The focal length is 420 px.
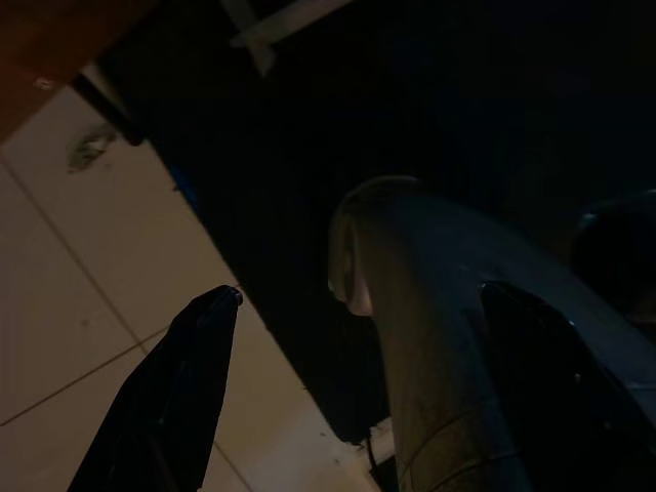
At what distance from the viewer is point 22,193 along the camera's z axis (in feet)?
1.73

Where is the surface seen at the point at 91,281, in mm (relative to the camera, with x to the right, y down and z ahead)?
(-325, 50, 564)

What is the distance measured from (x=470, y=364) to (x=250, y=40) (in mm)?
479

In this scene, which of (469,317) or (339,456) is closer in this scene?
(469,317)

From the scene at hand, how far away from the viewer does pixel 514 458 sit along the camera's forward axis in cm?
9.2

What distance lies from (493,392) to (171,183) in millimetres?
504

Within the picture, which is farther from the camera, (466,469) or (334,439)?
(334,439)

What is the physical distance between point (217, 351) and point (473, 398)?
63 mm

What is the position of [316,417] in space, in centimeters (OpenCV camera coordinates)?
(-2.3, 25.7, 61.9)

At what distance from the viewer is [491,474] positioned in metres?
0.09

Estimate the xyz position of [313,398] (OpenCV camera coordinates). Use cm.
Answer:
(-2.7, 22.3, 60.8)

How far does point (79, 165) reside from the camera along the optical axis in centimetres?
52.1

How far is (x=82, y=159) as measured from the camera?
1.701 feet

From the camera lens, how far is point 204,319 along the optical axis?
91 millimetres

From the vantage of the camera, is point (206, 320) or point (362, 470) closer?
point (206, 320)

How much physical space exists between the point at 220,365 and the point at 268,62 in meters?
0.47

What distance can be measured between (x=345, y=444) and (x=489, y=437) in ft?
1.96

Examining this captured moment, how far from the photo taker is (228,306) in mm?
106

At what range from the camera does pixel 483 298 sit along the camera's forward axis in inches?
4.37

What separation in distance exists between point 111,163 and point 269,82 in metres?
0.22

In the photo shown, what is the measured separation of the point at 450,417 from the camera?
104mm
